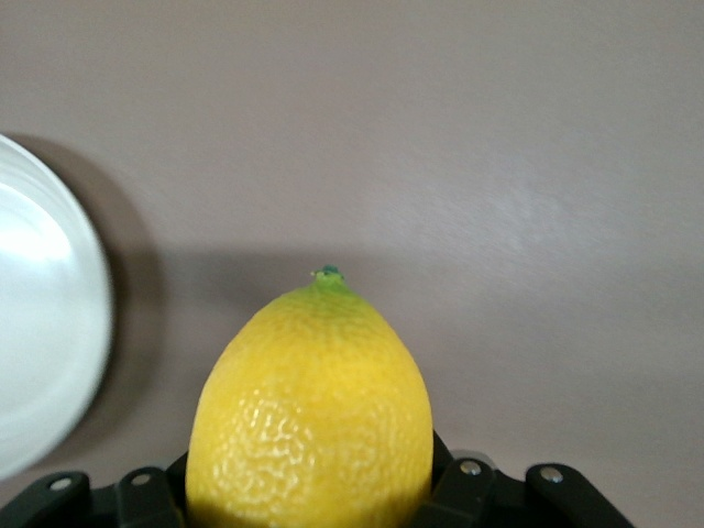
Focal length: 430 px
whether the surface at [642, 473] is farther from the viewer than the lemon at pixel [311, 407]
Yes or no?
yes

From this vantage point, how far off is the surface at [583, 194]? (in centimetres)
approx. 23.0 centimetres

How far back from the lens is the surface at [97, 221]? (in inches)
approx. 9.6 inches

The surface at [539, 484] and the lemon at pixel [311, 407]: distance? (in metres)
approx. 0.059 metres

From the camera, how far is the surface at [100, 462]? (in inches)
approx. 9.8 inches

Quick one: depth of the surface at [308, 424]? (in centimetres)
approx. 9.0 centimetres

